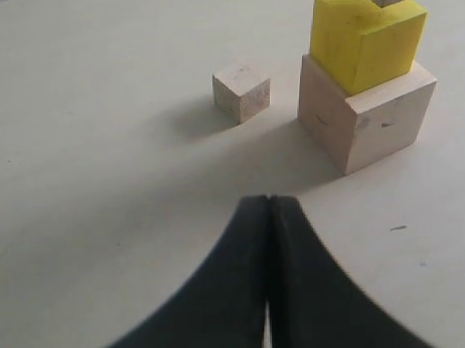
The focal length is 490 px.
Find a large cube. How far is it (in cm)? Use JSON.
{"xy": [365, 115], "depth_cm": 38.0}
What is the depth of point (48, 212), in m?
0.41
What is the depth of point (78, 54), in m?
0.54
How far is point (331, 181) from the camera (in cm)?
42.7
